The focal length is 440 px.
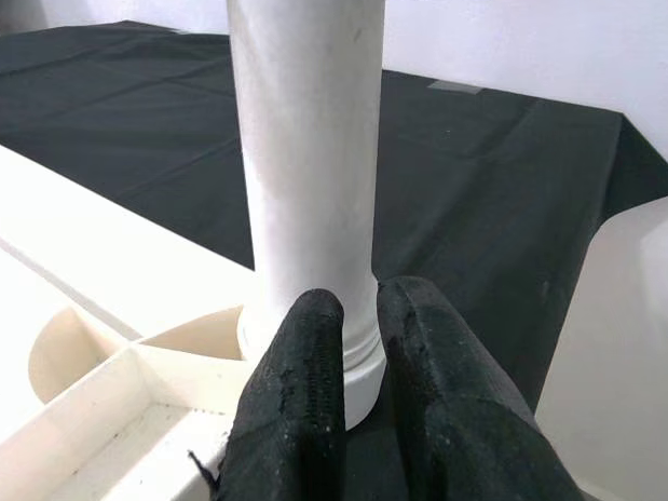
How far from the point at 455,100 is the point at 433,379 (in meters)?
0.534

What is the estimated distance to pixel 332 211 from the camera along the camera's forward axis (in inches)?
5.69

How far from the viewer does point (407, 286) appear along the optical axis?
0.090 meters

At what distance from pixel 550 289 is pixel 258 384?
254mm

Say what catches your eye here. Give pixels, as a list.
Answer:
- collar (355, 371)

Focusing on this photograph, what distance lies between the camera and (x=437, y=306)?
79mm

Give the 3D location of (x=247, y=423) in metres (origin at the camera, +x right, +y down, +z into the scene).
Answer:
(-0.012, 0.025, 0.062)

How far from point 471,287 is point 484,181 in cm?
14.5

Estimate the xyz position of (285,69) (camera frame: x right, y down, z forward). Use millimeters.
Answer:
(-13, -51, 123)

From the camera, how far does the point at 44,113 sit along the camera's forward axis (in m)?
0.515

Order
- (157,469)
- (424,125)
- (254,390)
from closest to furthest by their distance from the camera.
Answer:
(254,390), (157,469), (424,125)

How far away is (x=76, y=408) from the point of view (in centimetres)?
17.0

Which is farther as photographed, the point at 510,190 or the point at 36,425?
the point at 510,190

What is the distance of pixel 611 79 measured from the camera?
0.501 metres

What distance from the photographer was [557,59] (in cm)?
52.5

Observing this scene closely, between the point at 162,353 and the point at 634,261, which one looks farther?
the point at 634,261

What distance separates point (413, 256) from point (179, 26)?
88.0 centimetres

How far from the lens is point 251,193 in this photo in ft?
0.494
